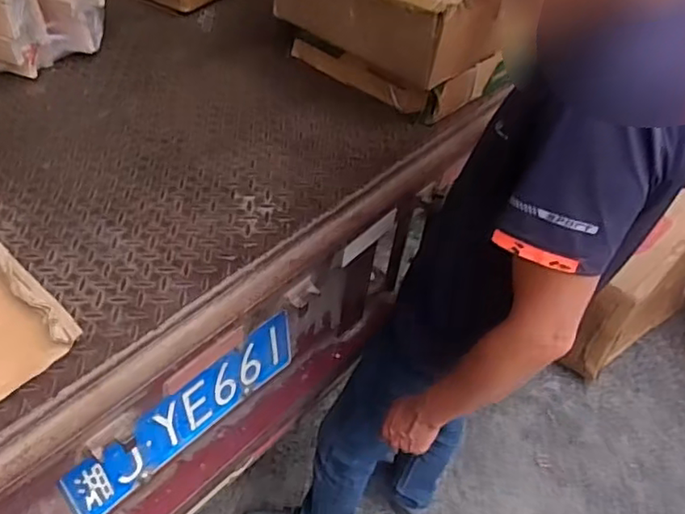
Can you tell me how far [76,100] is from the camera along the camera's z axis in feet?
3.572

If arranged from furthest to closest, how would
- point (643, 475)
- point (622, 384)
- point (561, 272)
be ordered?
1. point (622, 384)
2. point (643, 475)
3. point (561, 272)

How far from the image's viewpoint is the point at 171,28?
52.10 inches

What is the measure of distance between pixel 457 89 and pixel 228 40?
51.0cm

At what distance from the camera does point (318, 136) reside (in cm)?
109.4

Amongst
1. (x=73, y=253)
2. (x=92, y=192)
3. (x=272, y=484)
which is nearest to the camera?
(x=73, y=253)

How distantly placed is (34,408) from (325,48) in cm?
90.1

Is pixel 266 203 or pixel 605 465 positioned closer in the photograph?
pixel 266 203

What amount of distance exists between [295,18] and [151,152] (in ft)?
1.278

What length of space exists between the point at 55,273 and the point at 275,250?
0.319 metres

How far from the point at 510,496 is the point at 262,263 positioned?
1143mm

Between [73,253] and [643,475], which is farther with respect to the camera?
[643,475]

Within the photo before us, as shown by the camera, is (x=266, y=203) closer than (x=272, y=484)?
Yes

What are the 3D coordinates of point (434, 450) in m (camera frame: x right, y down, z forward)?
(0.208, 0.451, 1.362)

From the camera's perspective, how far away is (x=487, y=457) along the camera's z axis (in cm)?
168.3

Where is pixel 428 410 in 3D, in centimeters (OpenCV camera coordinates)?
(11.8, 22.0, 83.9)

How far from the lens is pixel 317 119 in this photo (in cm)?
113.4

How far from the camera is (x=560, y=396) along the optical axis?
186.9cm

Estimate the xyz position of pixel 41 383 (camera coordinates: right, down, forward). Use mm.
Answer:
(-368, 154, 664)

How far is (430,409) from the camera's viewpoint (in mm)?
836

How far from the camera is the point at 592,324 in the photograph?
175.2 cm

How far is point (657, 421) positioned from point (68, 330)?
68.91 inches

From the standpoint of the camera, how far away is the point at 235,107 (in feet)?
3.743
